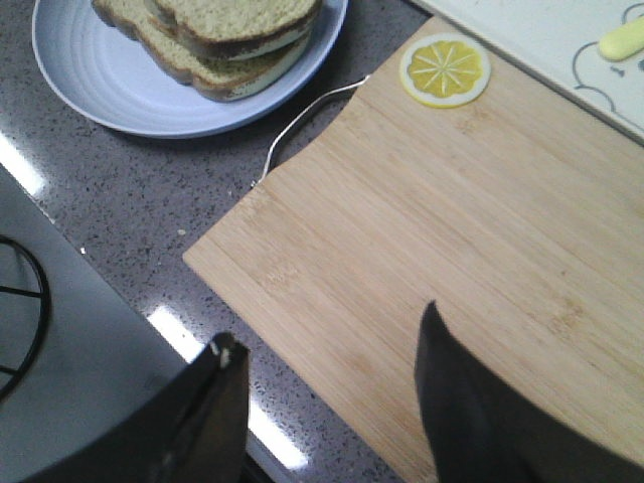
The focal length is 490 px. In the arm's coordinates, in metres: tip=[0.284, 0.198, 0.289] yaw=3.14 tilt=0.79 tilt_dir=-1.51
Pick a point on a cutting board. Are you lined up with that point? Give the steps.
Cutting board: pixel (495, 208)
Where the gripper would land, going straight down: (350, 417)
Offset right in the picture ≈ 0.091 m
Offset up in the picture ≈ 0.114 m
Picture right, in the arm's axes = (cos(yaw), sin(yaw)) = (cos(3.14), sin(3.14)) = (-1.000, 0.002)
Picture up, in the arm's axes = (-sin(yaw), cos(yaw)) = (-0.002, -1.000)
Move = offset right × picture right + offset up × picture up = 0.091 × (-1.000, 0.002) + 0.114 × (-0.002, -1.000) = (-0.091, -0.114) m
Target = tip + move = (0.284, 0.198) + (-0.091, -0.114) = (0.193, 0.084) m
Length of the move = √((-0.091)² + (-0.114)²) = 0.146 m
Lined up (within 0.02 m)? 0.146 ≥ 0.02, so no
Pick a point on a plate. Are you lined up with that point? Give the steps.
Plate: pixel (99, 70)
Where the gripper would land, going straight down: (350, 417)
Offset right in the picture ≈ -0.177 m
Offset up in the picture ≈ 0.247 m
Picture right, in the arm's axes = (cos(yaw), sin(yaw)) = (cos(3.14), sin(3.14)) = (-1.000, 0.002)
Picture up, in the arm's axes = (-sin(yaw), cos(yaw)) = (-0.002, -1.000)
Move = offset right × picture right + offset up × picture up = -0.177 × (-1.000, 0.002) + 0.247 × (-0.002, -1.000) = (0.177, -0.247) m
Target = tip + move = (0.284, 0.198) + (0.177, -0.247) = (0.461, -0.049) m
Length of the move = √(0.177² + (-0.247)²) = 0.304 m
Lined up (within 0.02 m)? 0.304 ≥ 0.02, so no
